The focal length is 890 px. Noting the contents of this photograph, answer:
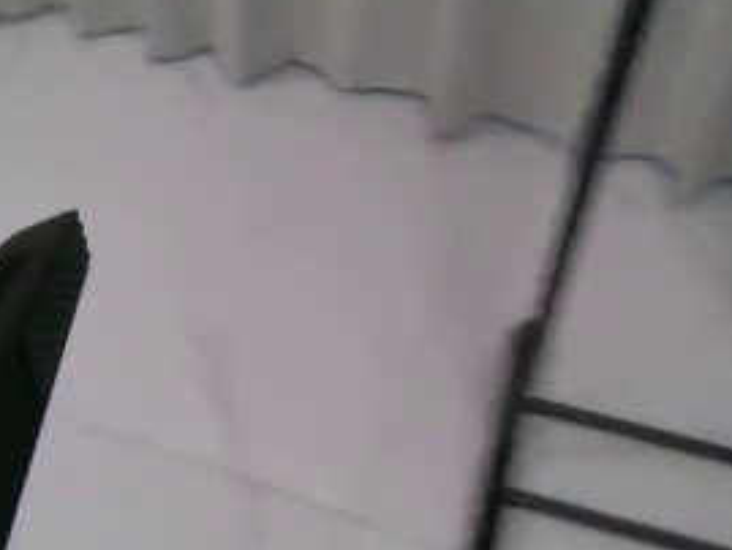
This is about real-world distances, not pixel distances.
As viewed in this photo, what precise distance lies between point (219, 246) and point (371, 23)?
1.635ft

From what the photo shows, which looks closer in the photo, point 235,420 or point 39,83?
point 235,420

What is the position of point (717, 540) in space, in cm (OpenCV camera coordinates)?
(43.6, 32.9, 109.4)

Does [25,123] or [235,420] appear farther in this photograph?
[25,123]

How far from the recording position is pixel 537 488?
1.128 meters

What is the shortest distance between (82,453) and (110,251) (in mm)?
337

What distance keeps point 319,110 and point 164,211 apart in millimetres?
381

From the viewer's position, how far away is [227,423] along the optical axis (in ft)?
3.784

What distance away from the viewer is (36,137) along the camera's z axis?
4.936ft

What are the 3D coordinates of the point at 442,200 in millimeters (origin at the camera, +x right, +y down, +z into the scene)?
(130, -126, 1483)

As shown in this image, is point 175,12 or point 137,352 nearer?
point 137,352

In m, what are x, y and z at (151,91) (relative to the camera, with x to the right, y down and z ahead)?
(-0.396, -0.340, 1.621)

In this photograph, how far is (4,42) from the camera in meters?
1.688

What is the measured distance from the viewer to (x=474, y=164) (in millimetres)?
1559

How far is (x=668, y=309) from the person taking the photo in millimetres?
1353

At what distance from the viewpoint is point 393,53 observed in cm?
159.8

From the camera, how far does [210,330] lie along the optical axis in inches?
49.43

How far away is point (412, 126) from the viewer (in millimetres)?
1619

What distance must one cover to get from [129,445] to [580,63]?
0.944 meters

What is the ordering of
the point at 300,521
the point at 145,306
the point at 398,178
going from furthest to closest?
the point at 398,178, the point at 145,306, the point at 300,521

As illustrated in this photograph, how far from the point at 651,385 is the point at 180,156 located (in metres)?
0.843

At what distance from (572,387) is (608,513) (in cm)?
19.0

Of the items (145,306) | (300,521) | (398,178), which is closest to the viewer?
(300,521)
